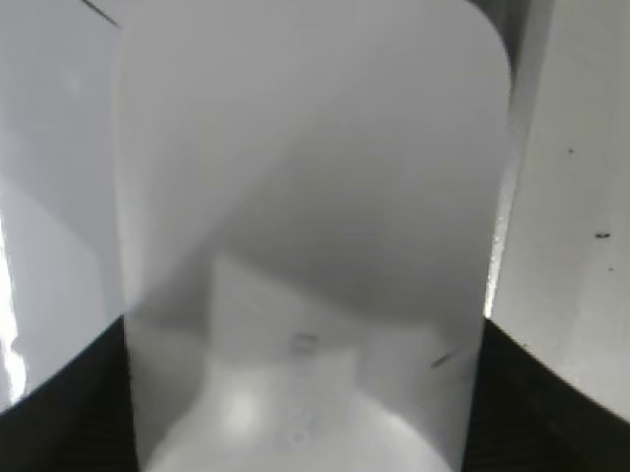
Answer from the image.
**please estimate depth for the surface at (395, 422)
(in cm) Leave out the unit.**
10.3

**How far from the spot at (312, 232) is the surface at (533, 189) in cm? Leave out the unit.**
7.1

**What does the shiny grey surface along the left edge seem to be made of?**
Possibly metal or glossy plastic

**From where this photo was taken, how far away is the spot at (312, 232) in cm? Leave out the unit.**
9.1

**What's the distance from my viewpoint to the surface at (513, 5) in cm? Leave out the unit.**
11.8

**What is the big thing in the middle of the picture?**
It is a blurry, smooth grey object with rounded upper corners, too close to the camera to identify for certain.

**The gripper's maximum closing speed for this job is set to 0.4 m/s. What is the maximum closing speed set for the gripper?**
The maximum closing speed is set to 0.4 m/s.

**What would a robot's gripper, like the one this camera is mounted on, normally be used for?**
It is normally used for grasping and moving objects.

